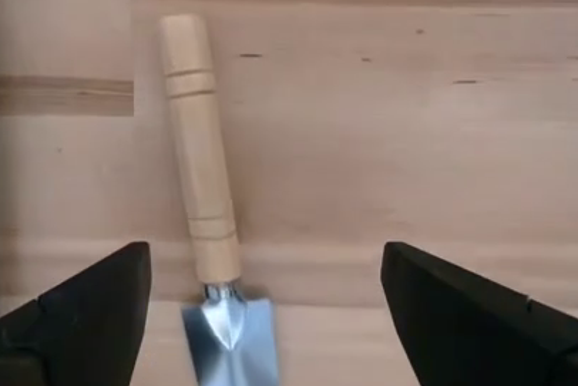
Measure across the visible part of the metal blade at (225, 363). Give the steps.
Real size ≈ 3.3 cm
Edge pixels: (193, 366), (277, 359)
Apparent size = sqrt((277 - 193)^2 + (366 - 359)^2) = 84 px
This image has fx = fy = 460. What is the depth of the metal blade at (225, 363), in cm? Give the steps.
Depth = focal length * real size / apparent size = 460 * 3.3 / 84 = 18.1 cm
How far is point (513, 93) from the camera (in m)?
0.166
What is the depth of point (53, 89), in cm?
16.3
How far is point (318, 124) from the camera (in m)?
0.167
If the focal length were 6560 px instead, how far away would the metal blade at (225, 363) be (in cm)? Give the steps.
Depth = focal length * real size / apparent size = 6560 * 3.3 / 84 = 257.7 cm
